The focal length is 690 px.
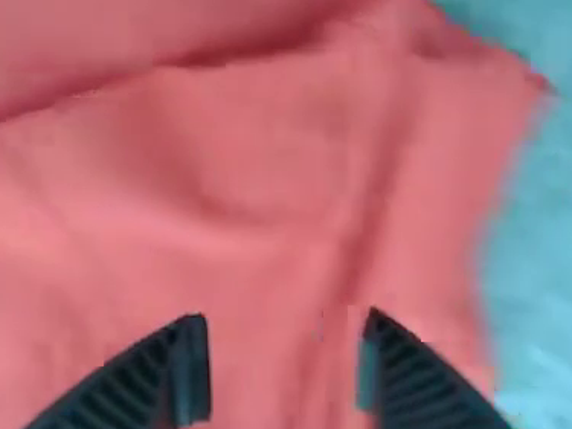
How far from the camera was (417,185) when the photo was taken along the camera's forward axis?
17.2 centimetres

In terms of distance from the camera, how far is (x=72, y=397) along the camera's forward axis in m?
0.10

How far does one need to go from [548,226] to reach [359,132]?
0.05 m

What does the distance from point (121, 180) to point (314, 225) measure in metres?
0.05

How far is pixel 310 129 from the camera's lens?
0.17 meters

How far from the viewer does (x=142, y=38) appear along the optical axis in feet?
0.54

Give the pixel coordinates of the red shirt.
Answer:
(145,190)

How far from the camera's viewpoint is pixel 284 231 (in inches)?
6.87

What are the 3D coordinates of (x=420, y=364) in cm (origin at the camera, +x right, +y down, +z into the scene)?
(2.2, 2.5, 11.4)

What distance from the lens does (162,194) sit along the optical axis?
0.17m

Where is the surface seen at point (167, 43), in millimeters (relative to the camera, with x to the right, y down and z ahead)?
(-29, -41, 164)

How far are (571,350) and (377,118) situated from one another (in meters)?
0.08

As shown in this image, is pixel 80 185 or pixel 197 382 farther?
pixel 80 185

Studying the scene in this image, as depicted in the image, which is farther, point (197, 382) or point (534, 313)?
point (534, 313)

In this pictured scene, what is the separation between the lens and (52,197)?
17.3cm

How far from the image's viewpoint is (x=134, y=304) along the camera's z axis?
0.18 meters

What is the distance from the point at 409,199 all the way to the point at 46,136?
0.09 m

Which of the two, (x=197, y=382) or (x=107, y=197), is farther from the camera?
(x=107, y=197)
